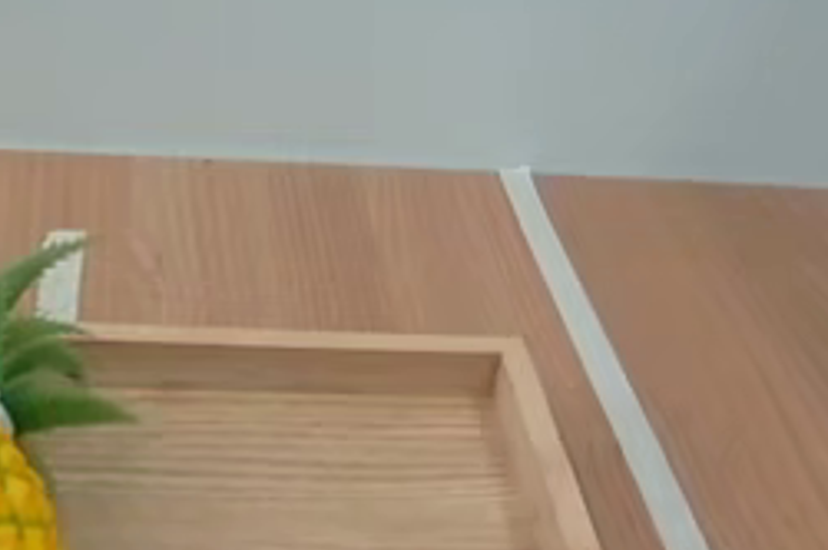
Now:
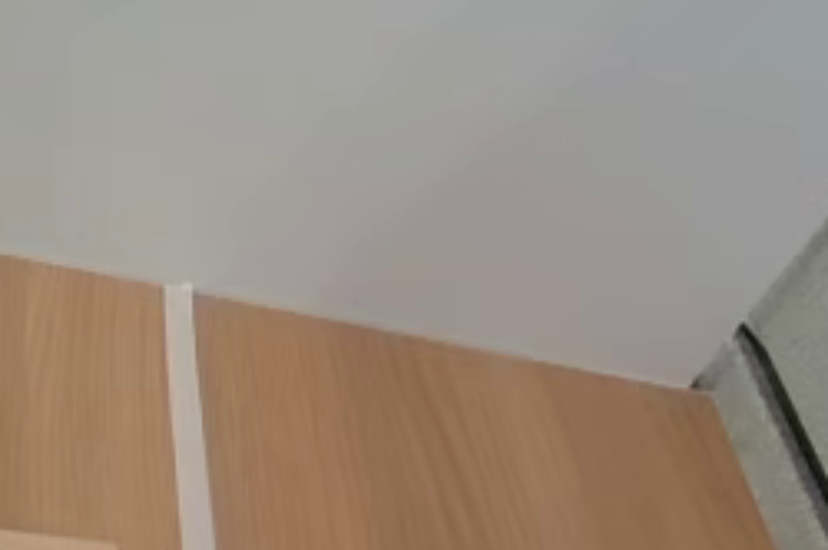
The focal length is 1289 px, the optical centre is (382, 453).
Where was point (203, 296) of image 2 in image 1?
[542, 175]
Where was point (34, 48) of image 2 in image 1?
out of view
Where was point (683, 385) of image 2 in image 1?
out of view
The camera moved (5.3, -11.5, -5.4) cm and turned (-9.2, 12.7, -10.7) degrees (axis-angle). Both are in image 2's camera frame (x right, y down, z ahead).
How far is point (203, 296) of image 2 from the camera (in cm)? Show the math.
Match in image 1: (542, 175)
Lens distortion: small
Corrected for the turn = (542, 175) rotated by (9.2, -12.7, 10.7) degrees = (328, -38)
Shift in y = -38 - 296 = -334 px
Pixels from centre = -38 - 453 = -491 px
Depth = (focal length × move down - pixels from centre × move ahead) / shift = (1289 × (-11.5) - (-491) × (-5.4)) / (-334) = (-14823.5 - 2651.4) / (-334) = -17474.9 / (-334) = 52.3 cm
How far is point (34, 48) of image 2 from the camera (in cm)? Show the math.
Match in image 1: out of view, so can't triangulate
Depth by eye ≈ 43.1 cm
